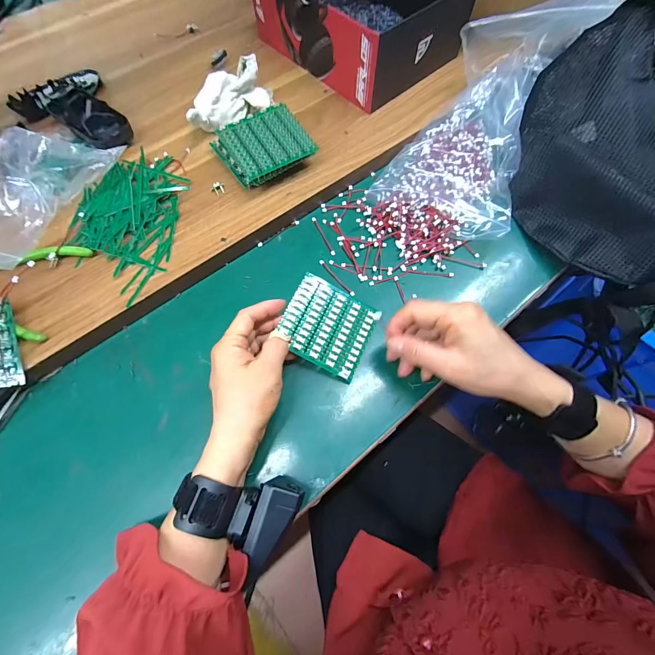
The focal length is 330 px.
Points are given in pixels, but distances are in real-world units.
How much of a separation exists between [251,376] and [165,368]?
0.436ft

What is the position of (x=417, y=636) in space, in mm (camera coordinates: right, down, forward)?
(66, 229, 243)

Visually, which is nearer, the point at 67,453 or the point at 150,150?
the point at 67,453

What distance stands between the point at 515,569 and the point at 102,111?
2.058ft

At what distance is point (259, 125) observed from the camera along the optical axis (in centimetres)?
37.5

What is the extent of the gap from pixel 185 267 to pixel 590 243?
43.1 centimetres

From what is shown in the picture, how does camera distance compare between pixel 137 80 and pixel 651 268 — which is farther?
pixel 137 80

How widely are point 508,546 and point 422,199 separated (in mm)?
396

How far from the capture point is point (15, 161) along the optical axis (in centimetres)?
34.0

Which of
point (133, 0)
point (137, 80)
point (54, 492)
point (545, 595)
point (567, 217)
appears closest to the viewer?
point (545, 595)

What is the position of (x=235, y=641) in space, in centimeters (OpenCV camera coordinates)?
(-6.6, 22.7, 23.8)

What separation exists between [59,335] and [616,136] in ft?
1.982

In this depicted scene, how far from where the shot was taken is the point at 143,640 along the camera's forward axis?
0.668 feet

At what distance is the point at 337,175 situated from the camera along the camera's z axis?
398 mm

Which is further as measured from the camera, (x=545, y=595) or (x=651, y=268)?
(x=651, y=268)

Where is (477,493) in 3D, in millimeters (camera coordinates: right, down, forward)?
(174, 193, 382)

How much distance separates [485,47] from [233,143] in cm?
32.8

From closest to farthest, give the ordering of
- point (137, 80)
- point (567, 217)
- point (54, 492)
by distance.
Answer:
point (54, 492) → point (567, 217) → point (137, 80)

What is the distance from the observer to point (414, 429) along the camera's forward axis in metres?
0.478

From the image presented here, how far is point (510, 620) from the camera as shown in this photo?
0.739 ft

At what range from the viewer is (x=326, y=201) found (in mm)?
410

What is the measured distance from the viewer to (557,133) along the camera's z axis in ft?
1.225

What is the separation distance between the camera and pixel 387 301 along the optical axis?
14.18 inches
